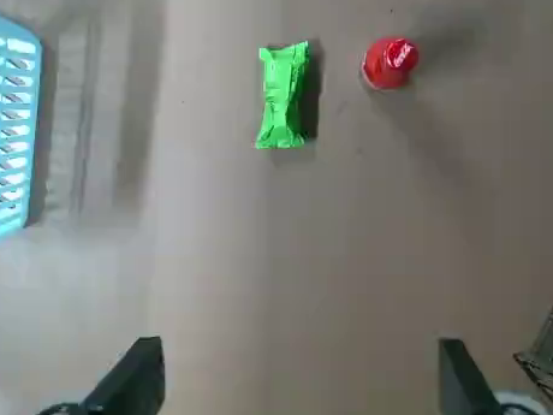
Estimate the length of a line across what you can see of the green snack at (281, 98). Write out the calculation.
Physical size: about 11.7 cm
Edge pixels: (279, 147), (284, 48)
Size in the image = sqrt((284 - 279)^2 + (147 - 48)^2) = 99 px
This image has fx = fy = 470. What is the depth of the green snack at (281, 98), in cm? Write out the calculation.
Distance from the camera = focal length * physical size / size in the image = 470 * 11.7 / 99 = 55.5 cm
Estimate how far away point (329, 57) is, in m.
0.565
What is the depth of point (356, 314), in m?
0.613
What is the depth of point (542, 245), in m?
0.600
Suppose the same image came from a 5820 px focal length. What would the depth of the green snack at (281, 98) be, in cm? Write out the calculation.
Distance from the camera = focal length * physical size / size in the image = 5820 * 11.7 / 99 = 687.8 cm
